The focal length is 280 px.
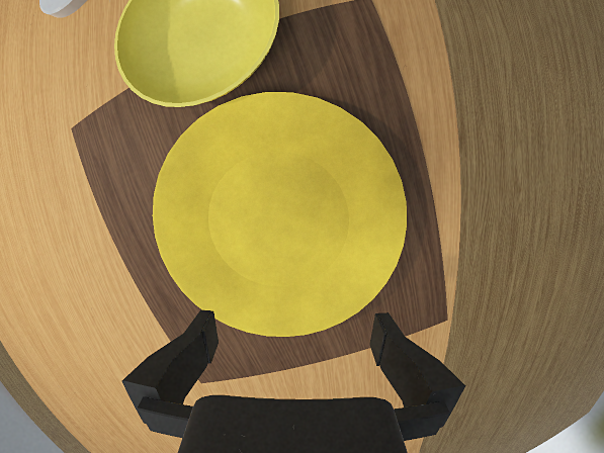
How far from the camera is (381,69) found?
0.697 feet

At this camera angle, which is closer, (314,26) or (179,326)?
(314,26)

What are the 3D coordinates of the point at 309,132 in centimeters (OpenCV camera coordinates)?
(0.6, -7.5, 21.9)

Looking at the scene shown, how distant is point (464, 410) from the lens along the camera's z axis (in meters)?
1.716

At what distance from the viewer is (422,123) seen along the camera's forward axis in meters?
0.229

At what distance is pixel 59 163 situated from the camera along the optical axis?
0.232 meters

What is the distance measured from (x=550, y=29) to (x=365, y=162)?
1828 mm

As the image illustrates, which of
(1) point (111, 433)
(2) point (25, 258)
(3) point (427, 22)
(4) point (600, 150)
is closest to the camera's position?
(3) point (427, 22)

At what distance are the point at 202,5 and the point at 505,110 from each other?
141.4 centimetres

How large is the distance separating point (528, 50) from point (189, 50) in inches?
64.90

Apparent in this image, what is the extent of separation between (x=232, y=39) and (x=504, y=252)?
63.26 inches

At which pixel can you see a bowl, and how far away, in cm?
[193, 40], 19.8 cm

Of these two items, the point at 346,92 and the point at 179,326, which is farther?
the point at 179,326

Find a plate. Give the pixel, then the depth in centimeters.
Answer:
[279,213], 24.8 centimeters

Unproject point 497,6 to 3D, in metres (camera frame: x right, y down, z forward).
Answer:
(0.973, -1.095, 0.868)

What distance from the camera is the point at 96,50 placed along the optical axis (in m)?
0.197

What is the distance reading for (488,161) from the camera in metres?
1.122

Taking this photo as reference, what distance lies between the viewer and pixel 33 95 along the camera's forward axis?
0.668ft

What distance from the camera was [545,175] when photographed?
3.727 ft
